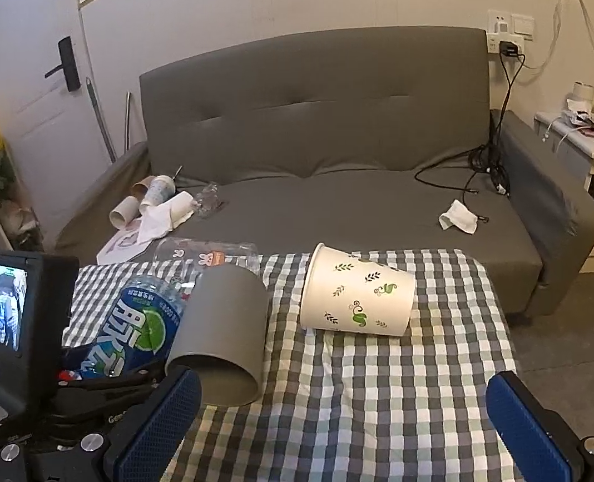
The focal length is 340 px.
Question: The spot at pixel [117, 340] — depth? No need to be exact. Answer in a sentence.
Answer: The estimated depth of the spot at pixel [117, 340] from the camera is 9 inches.

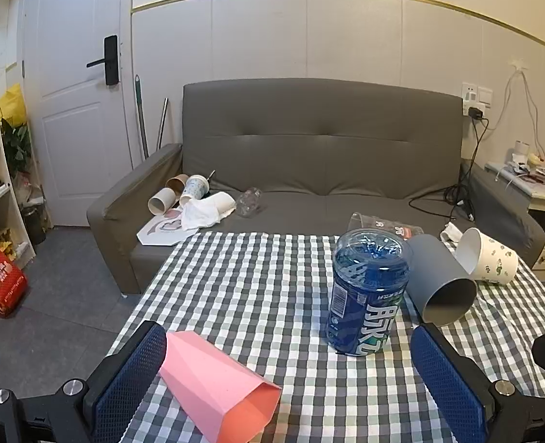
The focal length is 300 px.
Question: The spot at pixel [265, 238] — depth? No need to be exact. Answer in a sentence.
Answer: The estimated depth of the spot at pixel [265, 238] from the camera is 18 inches.

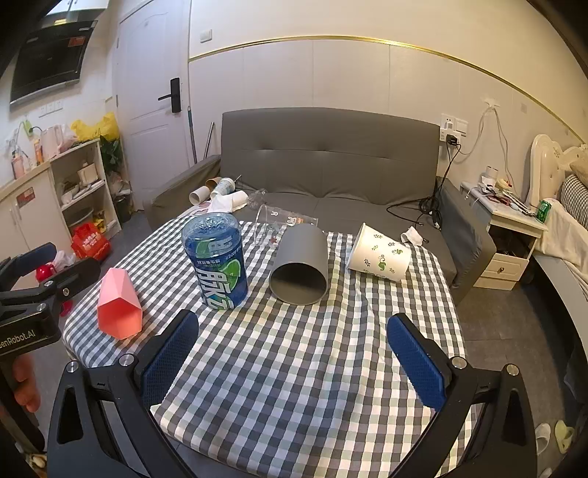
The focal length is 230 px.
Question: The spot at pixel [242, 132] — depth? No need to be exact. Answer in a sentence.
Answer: The estimated depth of the spot at pixel [242, 132] from the camera is 43 inches.

